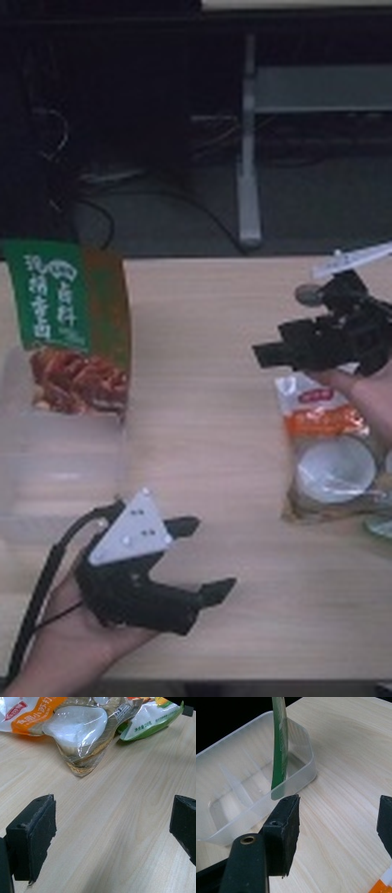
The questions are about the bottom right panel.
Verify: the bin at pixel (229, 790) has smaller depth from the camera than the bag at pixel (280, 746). no
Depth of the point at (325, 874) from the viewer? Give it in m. 0.234 meters
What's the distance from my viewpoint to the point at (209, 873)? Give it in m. 0.069 meters
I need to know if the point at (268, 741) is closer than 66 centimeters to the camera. yes
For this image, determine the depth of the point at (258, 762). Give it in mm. 402 millimeters
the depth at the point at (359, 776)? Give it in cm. 30.3 centimeters
